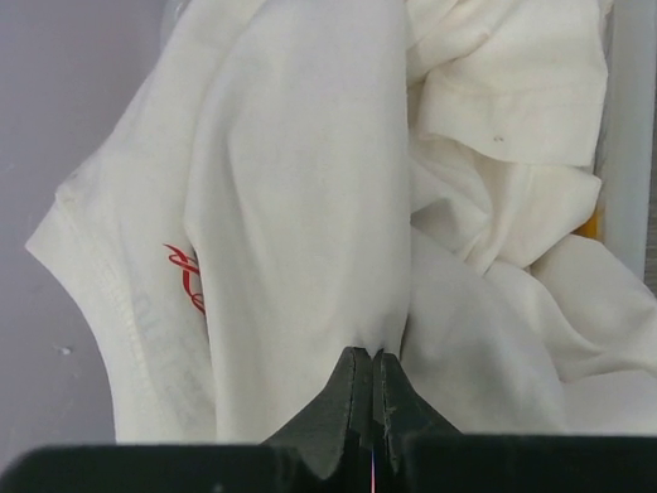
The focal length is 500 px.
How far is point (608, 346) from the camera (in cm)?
14.7
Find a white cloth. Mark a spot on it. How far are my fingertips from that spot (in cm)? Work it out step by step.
Where the fingertips would meet: pixel (370, 358), depth: about 14.9 cm
White cloth: pixel (227, 245), depth: about 15.8 cm
Ahead = object depth - fingertip depth = 15.8 - 14.9 = 0.9 cm
Right of the fingertips: about -4.6 cm
Down from the fingertips: about -3.5 cm
Straight-line distance = sqrt(ahead^2 + right^2 + down^2) = sqrt(0.9^2 + (-4.6)^2 + (-3.5)^2) = 5.8 cm
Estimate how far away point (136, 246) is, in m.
0.164
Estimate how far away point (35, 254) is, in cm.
19.6
